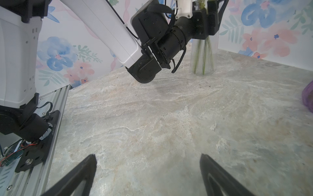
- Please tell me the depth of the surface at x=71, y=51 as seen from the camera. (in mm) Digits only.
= 529
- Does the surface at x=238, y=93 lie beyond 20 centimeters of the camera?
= yes
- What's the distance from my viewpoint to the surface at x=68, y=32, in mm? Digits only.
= 490
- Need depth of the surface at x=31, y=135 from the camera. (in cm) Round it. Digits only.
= 31
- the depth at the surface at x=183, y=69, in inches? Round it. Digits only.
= 17
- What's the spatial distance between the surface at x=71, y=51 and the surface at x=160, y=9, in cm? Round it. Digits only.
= 51
